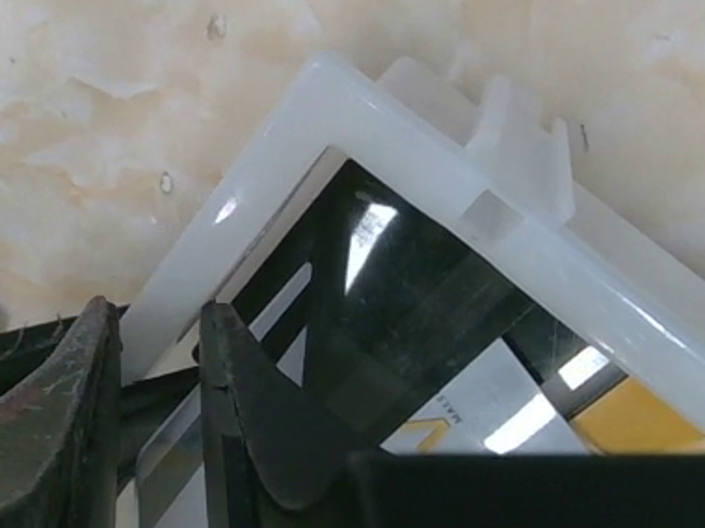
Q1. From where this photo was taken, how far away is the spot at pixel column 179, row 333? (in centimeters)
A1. ~15.9 centimetres

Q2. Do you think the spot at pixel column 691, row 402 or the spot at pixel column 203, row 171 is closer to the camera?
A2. the spot at pixel column 691, row 402

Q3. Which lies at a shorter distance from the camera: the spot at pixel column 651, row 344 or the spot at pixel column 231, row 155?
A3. the spot at pixel column 651, row 344

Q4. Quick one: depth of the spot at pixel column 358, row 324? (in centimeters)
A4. ~20.5 centimetres

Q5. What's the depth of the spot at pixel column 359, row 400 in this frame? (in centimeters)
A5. ~21.2 centimetres

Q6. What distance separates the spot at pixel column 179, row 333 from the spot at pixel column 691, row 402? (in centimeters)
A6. ~9.3 centimetres

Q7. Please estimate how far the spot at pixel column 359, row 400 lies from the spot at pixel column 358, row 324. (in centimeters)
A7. ~2.1 centimetres

